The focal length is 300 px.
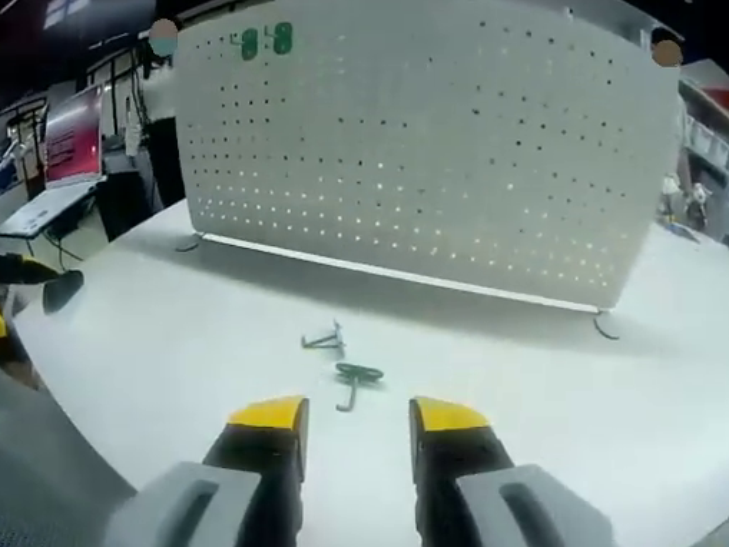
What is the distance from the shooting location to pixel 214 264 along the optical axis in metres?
0.429

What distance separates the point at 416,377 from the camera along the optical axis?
0.919 ft

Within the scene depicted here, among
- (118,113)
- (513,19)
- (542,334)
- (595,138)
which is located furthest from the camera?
(118,113)

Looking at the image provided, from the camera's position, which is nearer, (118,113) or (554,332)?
(554,332)

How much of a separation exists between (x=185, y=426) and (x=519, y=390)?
1.041 feet

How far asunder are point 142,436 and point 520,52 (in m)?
0.526

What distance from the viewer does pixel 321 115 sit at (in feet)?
1.063

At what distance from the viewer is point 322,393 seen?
10.26 inches

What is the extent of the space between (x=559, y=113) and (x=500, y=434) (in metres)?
0.327

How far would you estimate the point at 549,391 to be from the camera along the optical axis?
0.834ft

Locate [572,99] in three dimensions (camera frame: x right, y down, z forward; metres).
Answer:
(0.228, -0.183, 0.230)

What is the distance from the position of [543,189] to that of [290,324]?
33.1 cm

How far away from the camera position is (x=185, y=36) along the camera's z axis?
291mm

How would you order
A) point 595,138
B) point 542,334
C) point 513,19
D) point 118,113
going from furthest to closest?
1. point 118,113
2. point 542,334
3. point 595,138
4. point 513,19

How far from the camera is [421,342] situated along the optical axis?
12.55 inches

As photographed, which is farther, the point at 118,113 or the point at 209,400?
the point at 118,113

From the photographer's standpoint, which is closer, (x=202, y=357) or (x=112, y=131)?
(x=202, y=357)

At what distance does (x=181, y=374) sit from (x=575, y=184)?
0.479m

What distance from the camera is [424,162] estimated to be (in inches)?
12.74

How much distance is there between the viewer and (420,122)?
0.983 ft

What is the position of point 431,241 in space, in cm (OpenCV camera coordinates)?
(8.5, -4.0, 37.6)

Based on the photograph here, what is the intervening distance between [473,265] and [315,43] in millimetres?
339

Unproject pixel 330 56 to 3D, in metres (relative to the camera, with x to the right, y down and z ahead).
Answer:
(-0.038, -0.247, 0.280)
